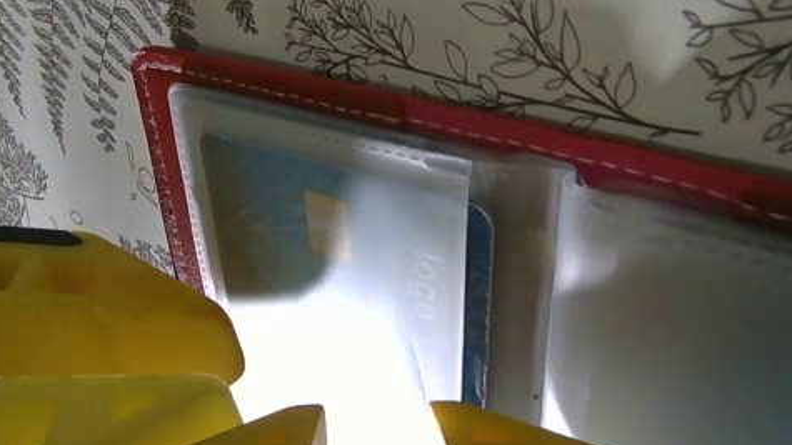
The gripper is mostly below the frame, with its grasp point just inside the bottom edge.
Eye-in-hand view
Measured only along the gripper's pointing direction, how far away from the fingertips is the blue credit card at (x=482, y=229), in cm?
0.6 centimetres

What's the left-right and up-down distance between where the gripper is pointing and the blue credit card at (x=482, y=229), in cm?
1.4 centimetres right / 3.0 centimetres up

